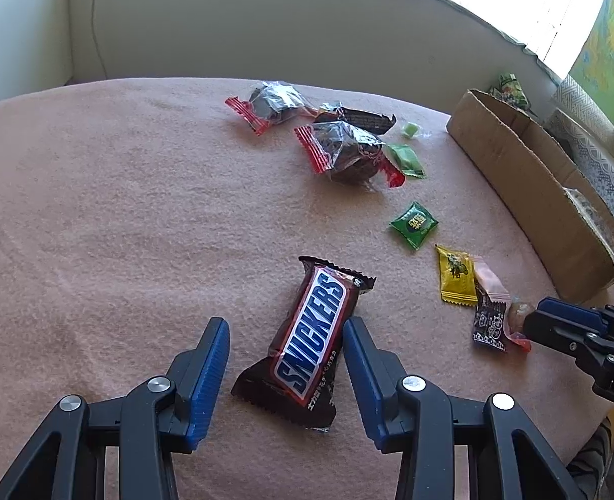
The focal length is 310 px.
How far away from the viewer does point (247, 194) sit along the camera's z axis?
19.0 centimetres

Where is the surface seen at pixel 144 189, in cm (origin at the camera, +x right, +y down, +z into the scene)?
(-10.1, -3.8, 17.1)

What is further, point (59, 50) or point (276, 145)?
point (59, 50)

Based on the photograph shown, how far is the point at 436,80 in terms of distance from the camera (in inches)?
29.66

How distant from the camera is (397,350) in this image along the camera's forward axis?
0.486 feet

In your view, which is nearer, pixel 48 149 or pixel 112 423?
pixel 112 423

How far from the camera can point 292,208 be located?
192 millimetres

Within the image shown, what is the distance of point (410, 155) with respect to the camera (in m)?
0.26

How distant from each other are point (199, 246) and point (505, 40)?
1.04m

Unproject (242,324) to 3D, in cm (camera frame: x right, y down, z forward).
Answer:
(-2.9, 3.4, 13.6)

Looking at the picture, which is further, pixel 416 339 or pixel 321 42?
pixel 321 42

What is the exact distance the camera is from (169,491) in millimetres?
44

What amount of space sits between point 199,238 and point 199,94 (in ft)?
0.57

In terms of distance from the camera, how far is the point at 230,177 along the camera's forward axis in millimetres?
196

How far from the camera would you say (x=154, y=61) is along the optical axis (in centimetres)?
54.0

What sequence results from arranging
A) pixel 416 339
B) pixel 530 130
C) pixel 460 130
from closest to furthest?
pixel 416 339 → pixel 460 130 → pixel 530 130

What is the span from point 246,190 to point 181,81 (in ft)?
0.58

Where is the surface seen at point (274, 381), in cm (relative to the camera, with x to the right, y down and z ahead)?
(-1.2, 5.1, 11.3)

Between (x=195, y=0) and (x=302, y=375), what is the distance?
2.288 feet

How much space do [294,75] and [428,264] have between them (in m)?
0.65

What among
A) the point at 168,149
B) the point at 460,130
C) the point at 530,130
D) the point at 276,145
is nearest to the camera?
the point at 168,149

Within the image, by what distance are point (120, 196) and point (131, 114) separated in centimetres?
10.3

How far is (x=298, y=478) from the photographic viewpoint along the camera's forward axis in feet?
0.33
